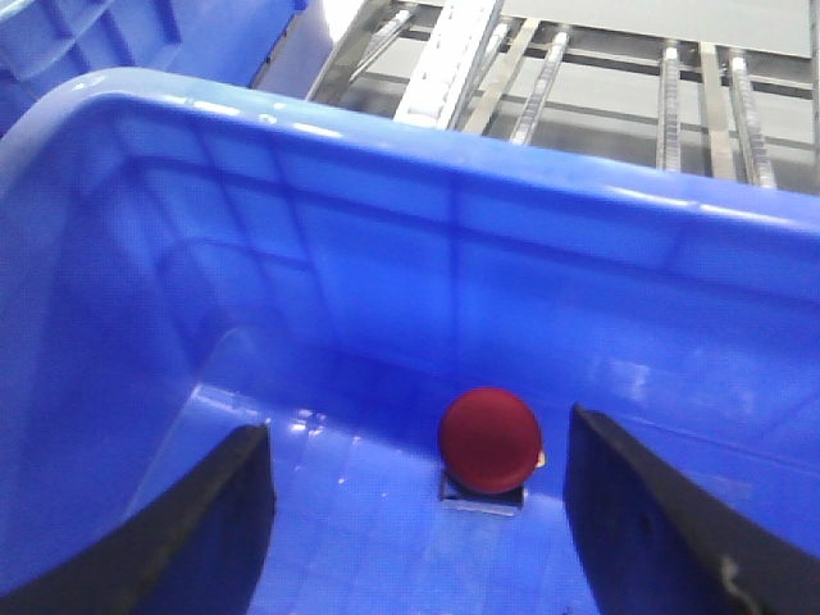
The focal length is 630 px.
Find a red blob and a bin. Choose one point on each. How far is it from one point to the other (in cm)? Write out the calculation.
Red blob: pixel (491, 445), depth ≈ 22.6 cm
Bin: pixel (228, 256), depth ≈ 27.9 cm
Difference across the image ≈ 13.1 cm
Depth difference = 27.9 - 22.6 = 5.3 cm
Straight-line distance = √(difference across the image² + depth difference²) = √(13.1² + 5.3²) = 14.1 cm
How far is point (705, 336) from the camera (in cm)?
21.9
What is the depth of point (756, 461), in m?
0.284
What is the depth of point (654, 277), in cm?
20.1
